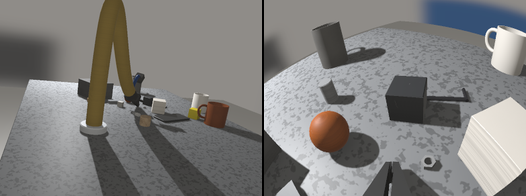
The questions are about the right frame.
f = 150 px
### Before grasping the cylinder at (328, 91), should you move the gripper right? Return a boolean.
False

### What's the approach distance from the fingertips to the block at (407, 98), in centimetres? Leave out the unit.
3.2

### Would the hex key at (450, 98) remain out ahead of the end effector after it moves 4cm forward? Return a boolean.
True

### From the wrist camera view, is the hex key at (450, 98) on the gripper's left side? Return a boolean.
False

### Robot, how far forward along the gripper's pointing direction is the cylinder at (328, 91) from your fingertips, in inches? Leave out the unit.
3.5

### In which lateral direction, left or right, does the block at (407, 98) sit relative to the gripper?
right

